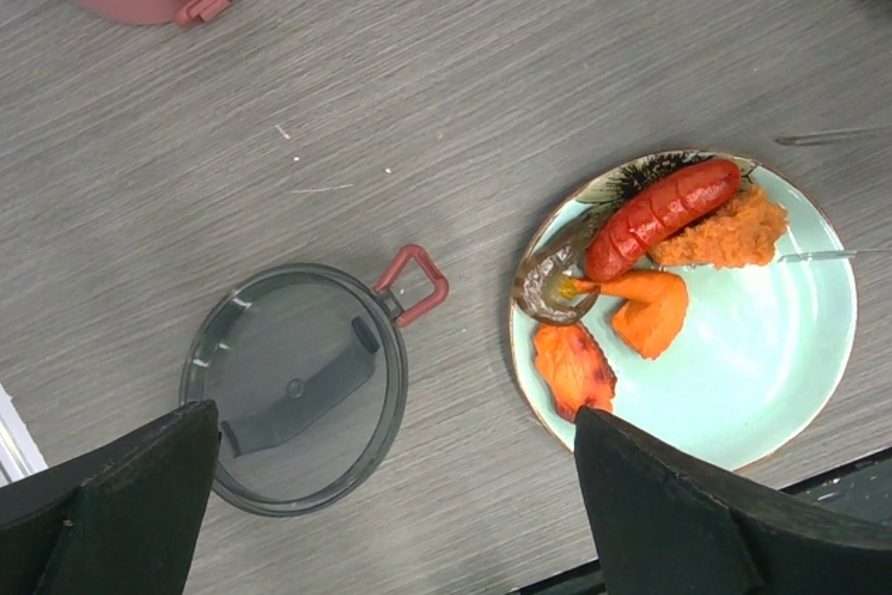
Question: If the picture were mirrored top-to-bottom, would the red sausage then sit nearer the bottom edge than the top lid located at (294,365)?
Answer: yes

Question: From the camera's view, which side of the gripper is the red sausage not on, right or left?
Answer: left

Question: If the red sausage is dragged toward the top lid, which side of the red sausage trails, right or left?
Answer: right

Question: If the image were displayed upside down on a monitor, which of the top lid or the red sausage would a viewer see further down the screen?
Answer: the red sausage

